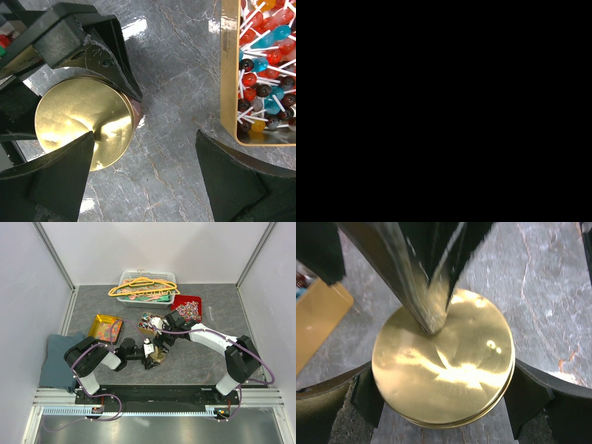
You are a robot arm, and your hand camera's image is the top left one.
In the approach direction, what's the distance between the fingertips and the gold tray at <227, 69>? 6.0 cm.
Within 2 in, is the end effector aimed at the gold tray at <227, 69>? Nope.
